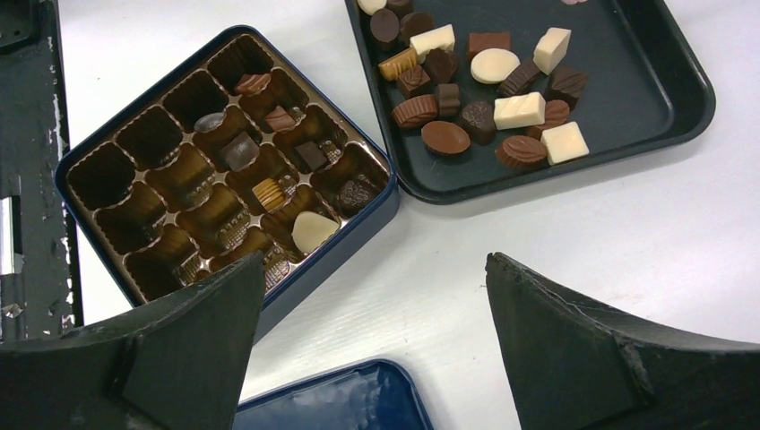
(1) how far sideways is the gold compartment liner at column 177, row 219 from the tool tip
Answer in centimetres.
Solution: 13.5 left
(2) how far sideways is the black tray at column 644, row 109 from the tool tip
Answer in centimetres.
Solution: 21.3 right
(3) How much reach is still needed along the approach axis to get level with the black tray at column 644, row 109, in centimetres?
Solution: 17.7
(4) Looking down the gripper's axis, how far ahead of the tips is the gold compartment liner at column 177, row 219, in centimetres?
Solution: 8.3
